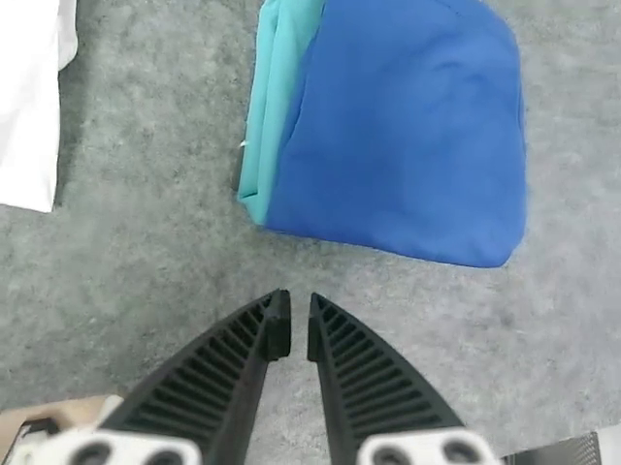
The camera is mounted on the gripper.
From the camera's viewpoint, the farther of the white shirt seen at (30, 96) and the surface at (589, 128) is the surface at (589, 128).
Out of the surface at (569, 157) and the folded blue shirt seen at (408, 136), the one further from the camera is the surface at (569, 157).
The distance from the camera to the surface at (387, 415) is 8.5 cm.
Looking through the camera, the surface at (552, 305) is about 34.7 cm away.
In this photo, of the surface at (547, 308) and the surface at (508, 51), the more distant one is the surface at (547, 308).
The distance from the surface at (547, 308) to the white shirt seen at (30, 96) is 37.7 cm.
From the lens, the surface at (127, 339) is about 24.9 cm away.
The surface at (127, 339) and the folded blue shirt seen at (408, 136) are 19.7 cm apart.
